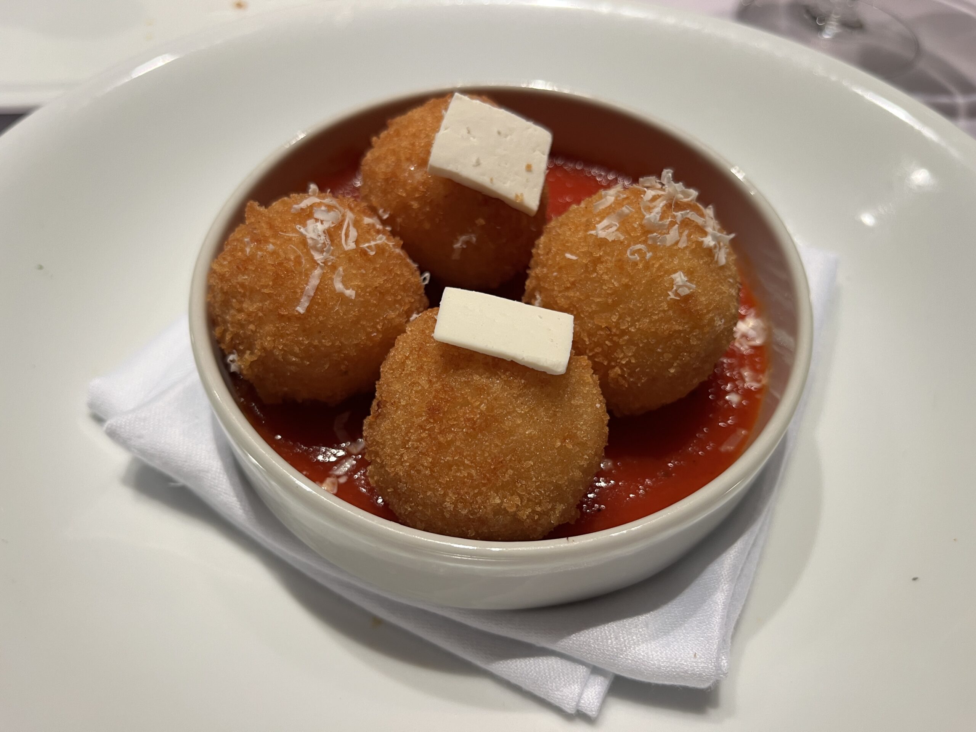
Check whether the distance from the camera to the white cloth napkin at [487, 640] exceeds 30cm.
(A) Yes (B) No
B
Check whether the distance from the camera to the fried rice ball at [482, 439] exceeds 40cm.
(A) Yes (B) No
B
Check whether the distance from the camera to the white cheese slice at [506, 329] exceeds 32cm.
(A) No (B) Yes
A
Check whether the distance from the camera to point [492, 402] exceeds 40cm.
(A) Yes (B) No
B
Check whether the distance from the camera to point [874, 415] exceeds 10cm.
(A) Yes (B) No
A
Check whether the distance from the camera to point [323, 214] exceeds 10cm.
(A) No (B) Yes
B
